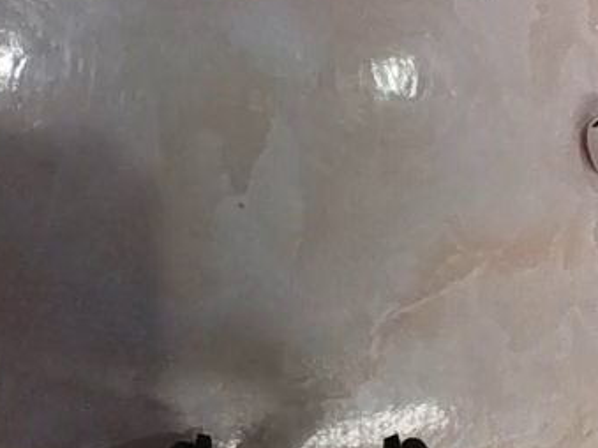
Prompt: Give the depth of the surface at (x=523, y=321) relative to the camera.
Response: The surface at (x=523, y=321) lies at roughly 13.1cm from the camera.

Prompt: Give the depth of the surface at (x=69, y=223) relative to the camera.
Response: The surface at (x=69, y=223) lies at roughly 8.9cm from the camera.

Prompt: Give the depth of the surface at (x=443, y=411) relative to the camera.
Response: The surface at (x=443, y=411) lies at roughly 12.3cm from the camera.

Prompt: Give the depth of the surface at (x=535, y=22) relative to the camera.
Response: The surface at (x=535, y=22) lies at roughly 12.7cm from the camera.

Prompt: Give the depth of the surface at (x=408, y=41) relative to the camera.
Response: The surface at (x=408, y=41) lies at roughly 11.2cm from the camera.

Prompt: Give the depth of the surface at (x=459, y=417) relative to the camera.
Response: The surface at (x=459, y=417) lies at roughly 12.5cm from the camera.

